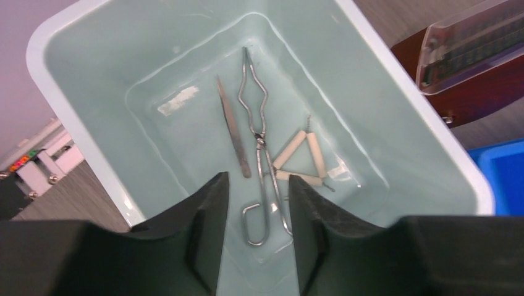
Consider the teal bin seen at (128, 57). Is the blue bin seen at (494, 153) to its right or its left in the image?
Right
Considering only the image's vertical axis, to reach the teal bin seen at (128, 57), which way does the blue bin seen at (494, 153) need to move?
Up
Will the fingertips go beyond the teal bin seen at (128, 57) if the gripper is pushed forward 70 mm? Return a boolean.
False
